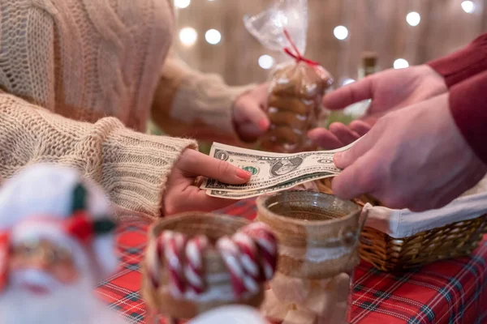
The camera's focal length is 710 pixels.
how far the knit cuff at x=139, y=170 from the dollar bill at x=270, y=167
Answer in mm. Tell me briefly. About 127 millimeters, straight-line.
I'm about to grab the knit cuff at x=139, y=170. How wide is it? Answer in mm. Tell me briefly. The knit cuff at x=139, y=170: about 81 millimeters.
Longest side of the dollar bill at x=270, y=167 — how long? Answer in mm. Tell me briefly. Looks like 147 millimeters.
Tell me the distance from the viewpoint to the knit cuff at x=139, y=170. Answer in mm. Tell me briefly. Roughly 649 millimeters.
